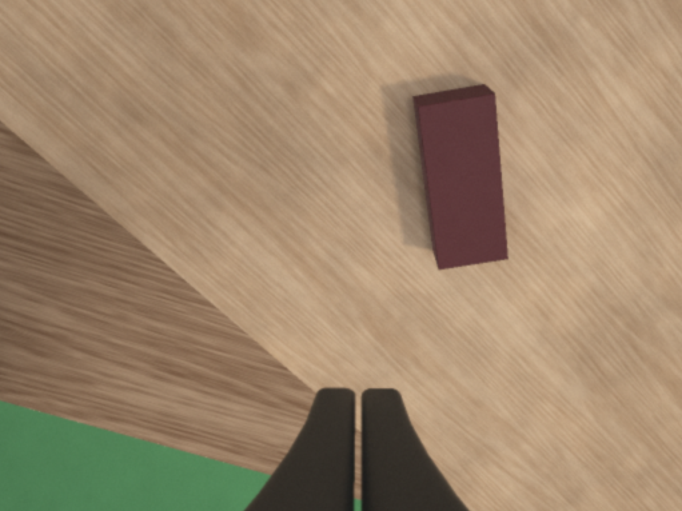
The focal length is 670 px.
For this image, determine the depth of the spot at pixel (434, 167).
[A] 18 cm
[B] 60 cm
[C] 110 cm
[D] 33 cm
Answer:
[D]
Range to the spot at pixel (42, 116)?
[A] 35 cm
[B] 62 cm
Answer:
[A]
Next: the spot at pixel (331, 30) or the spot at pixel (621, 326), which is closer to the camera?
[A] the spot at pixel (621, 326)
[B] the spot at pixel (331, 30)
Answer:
[B]
